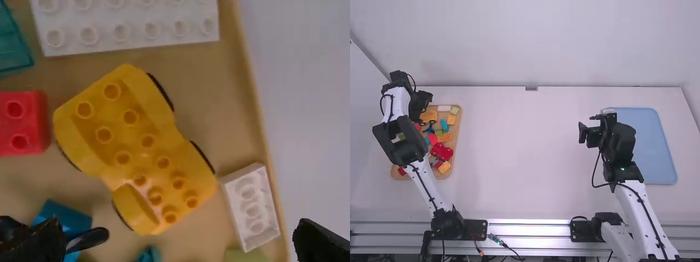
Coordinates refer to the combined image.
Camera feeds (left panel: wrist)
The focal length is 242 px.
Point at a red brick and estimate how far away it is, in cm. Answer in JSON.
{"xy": [11, 124], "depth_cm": 11.8}
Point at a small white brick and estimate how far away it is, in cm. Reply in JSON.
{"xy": [251, 206], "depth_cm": 17.8}
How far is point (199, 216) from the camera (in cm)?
18.2
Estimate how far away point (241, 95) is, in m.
0.16
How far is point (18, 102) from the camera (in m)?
0.11
